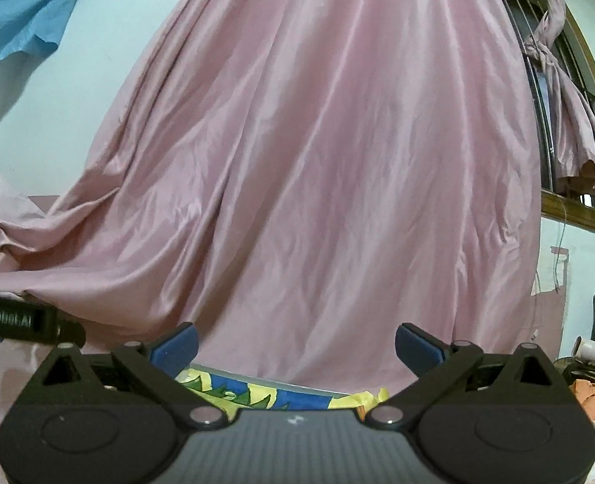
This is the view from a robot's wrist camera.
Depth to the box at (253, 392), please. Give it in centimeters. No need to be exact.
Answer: Its depth is about 49 cm.
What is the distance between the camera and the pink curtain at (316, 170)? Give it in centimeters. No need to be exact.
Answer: It's roughly 66 cm from the lens.
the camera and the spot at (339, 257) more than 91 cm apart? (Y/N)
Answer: N
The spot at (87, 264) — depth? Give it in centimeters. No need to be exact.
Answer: 47 cm or so.
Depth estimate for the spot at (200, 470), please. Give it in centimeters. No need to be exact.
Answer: Depth: 4 cm.
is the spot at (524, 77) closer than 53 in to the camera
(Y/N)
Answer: Y
